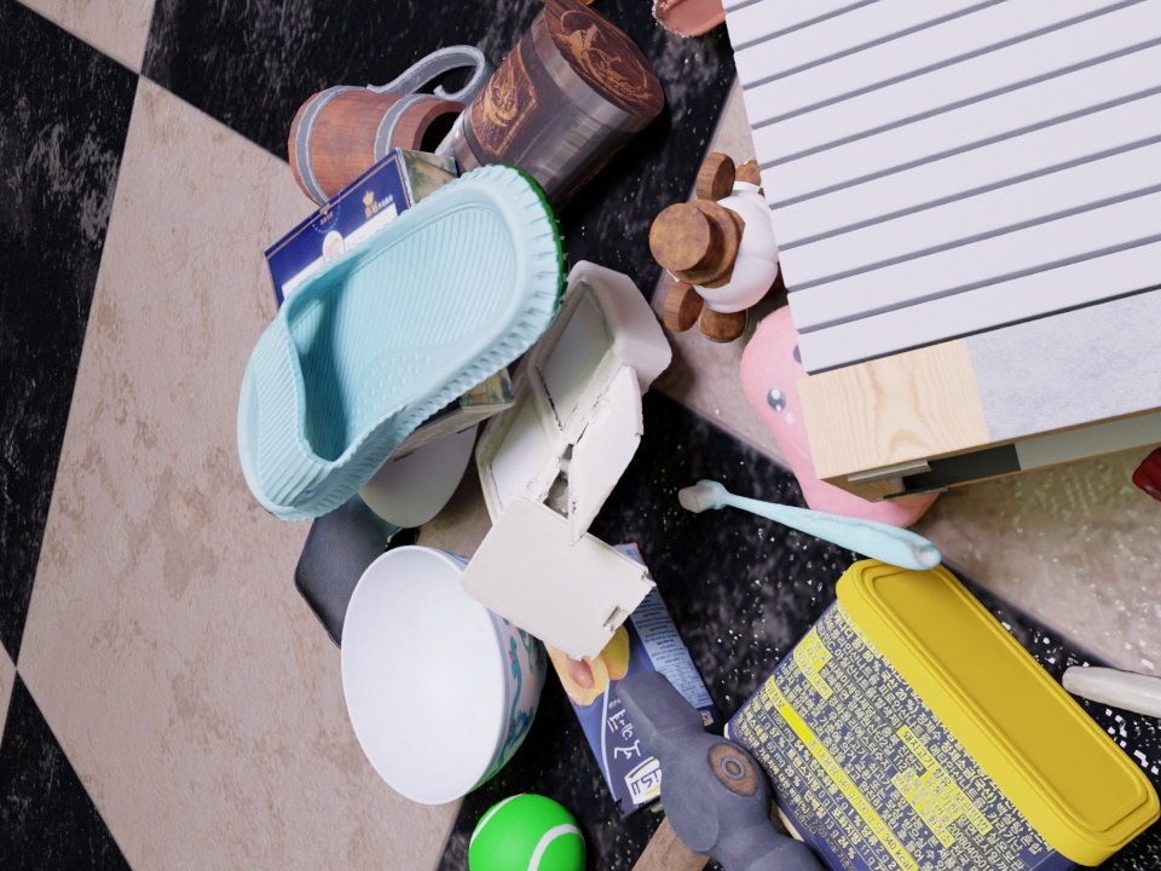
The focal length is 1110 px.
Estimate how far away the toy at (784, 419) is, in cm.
49.0
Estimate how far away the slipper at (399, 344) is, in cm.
55.1
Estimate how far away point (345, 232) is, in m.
0.599
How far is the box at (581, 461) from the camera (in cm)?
56.2
